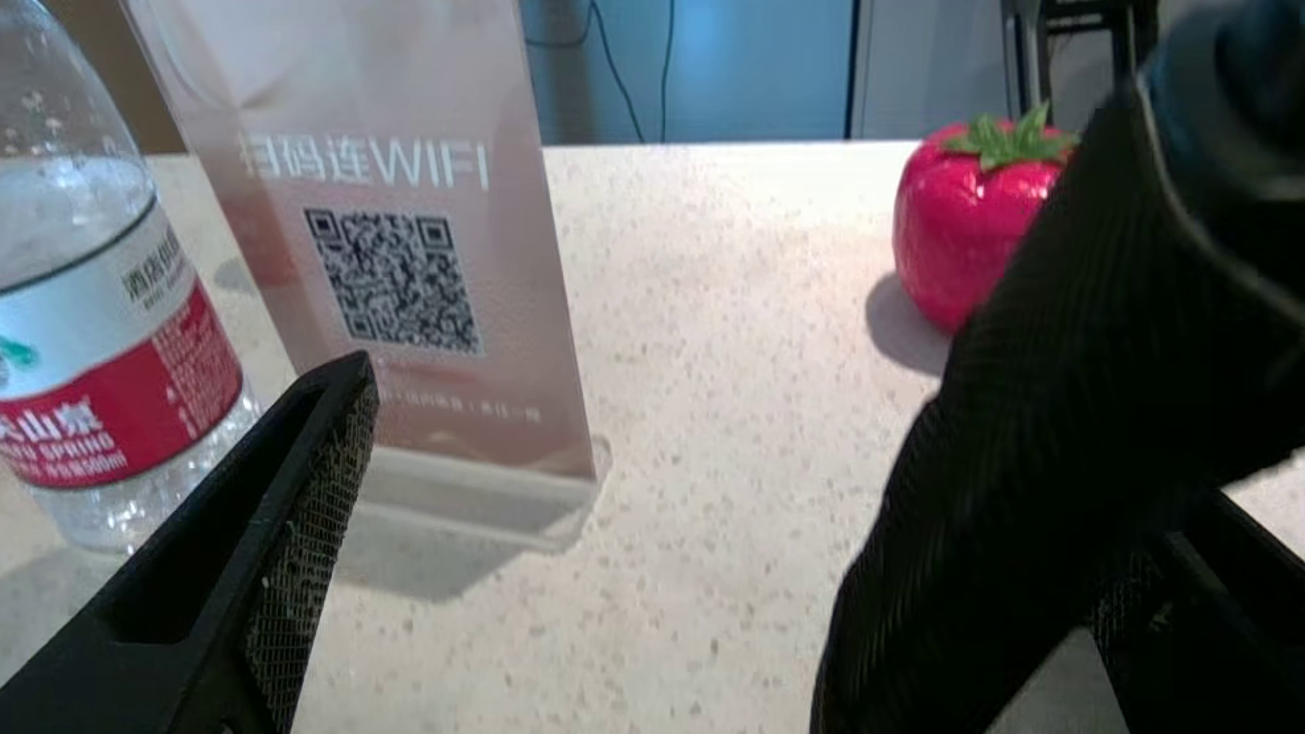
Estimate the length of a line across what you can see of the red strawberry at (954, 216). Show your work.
True span ≈ 6.6 cm
Opposite edges: (909, 296), (1009, 122)
Span in the image = √((1009 - 909)² + (296 - 122)²) = 201 px
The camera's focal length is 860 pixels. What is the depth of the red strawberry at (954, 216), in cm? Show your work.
Distance = focal length · true span / span in the image = 860 · 6.6 / 201 = 28.2 cm
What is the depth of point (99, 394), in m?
0.199
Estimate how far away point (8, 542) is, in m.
0.283
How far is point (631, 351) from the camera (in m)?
0.329
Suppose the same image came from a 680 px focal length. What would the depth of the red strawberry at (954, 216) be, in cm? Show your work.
Distance = focal length · true span / span in the image = 680 · 6.6 / 201 = 22.3 cm
